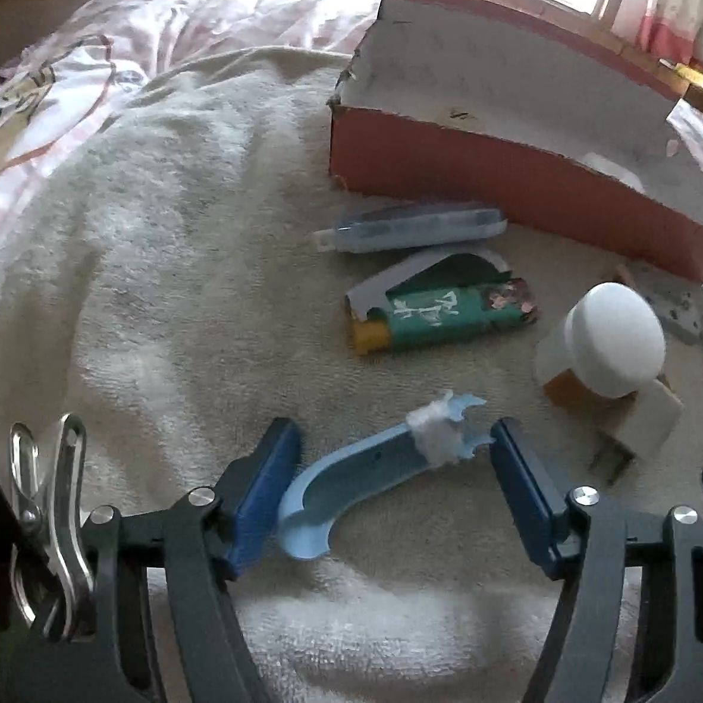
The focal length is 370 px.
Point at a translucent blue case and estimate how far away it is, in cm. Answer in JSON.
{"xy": [414, 228], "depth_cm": 14.2}
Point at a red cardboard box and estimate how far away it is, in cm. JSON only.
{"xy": [515, 180], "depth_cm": 15.8}
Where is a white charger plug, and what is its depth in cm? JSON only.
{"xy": [640, 424], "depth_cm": 11.6}
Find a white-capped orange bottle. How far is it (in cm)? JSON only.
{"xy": [611, 341], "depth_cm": 10.9}
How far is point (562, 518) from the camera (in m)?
0.07
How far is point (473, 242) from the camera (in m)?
0.15
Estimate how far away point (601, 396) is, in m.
0.12
